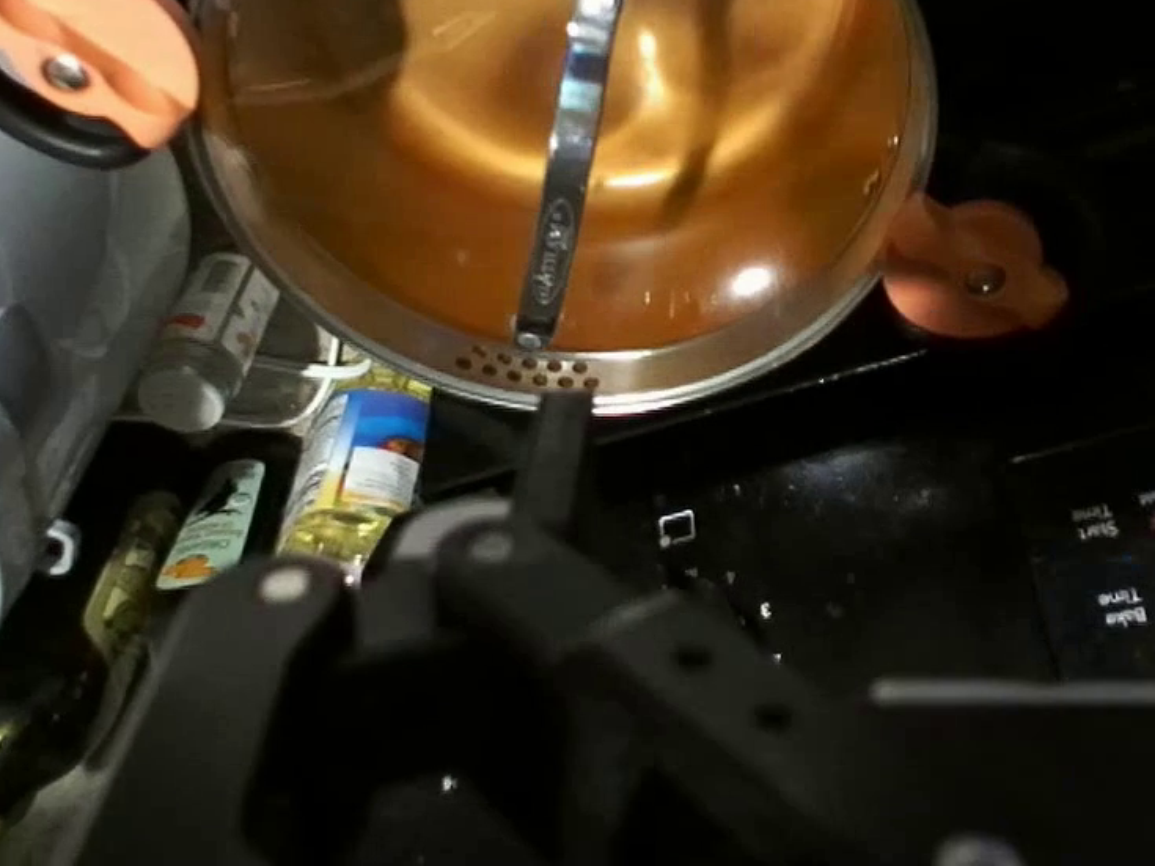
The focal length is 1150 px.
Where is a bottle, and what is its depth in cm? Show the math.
Location: (194, 373)
Opposite edges: (165, 322), (251, 365)
Apparent size = sqrt((251 - 165)**2 + (365 - 322)**2) = 96 px
Physical size ~ 4.4 cm
Depth = focal length * physical size / apparent size = 1150 * 4.4 / 96 = 52.7 cm
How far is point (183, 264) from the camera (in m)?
0.575
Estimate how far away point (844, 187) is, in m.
0.384
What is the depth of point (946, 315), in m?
0.379
